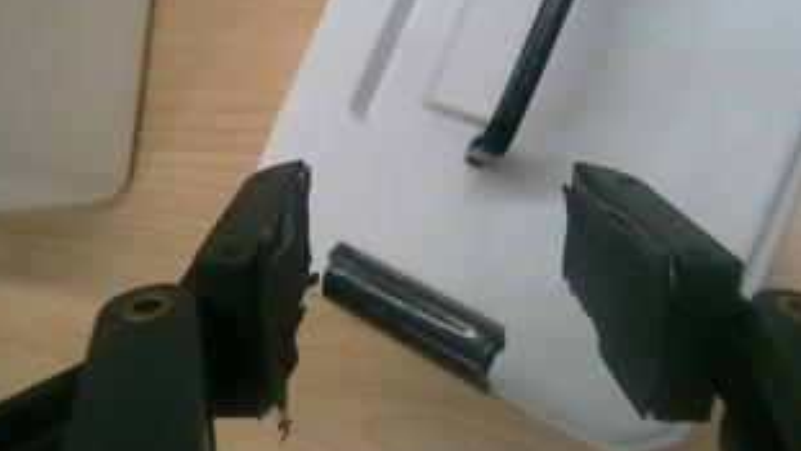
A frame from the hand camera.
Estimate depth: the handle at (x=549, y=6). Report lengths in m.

0.151 m

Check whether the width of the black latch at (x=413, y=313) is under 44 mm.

yes

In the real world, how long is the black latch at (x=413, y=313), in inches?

2.7 in

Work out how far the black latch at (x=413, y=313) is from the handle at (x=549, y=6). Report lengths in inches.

4.1 in

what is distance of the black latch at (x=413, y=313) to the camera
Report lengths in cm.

18.7 cm

